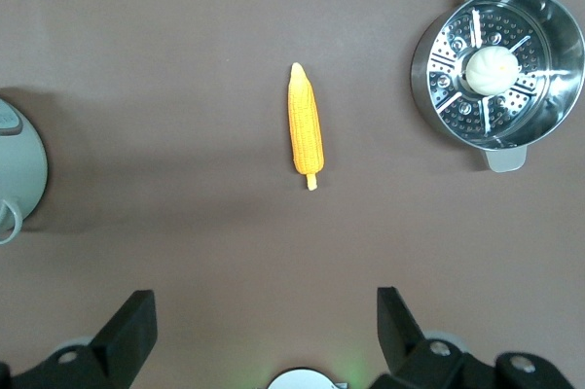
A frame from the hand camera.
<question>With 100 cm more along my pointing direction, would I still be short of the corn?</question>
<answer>no</answer>
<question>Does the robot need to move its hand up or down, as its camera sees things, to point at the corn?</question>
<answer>up</answer>
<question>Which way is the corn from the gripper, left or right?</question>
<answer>right</answer>
